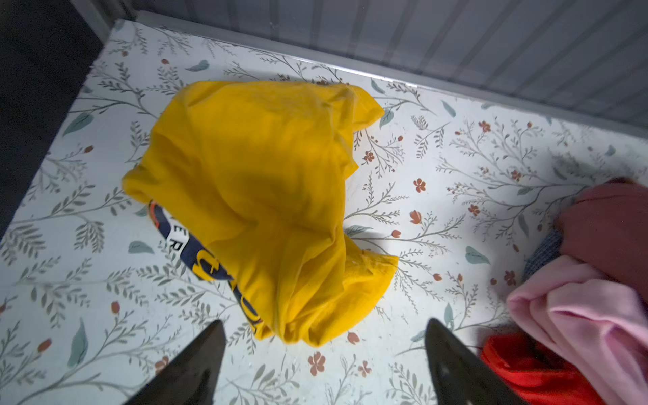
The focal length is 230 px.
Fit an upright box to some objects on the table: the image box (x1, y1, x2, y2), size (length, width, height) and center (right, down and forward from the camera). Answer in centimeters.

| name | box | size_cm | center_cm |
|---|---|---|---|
| yellow shirt | [123, 82, 398, 346] | [23.7, 21.6, 9.7] | [-4.1, -1.8, 20.1] |

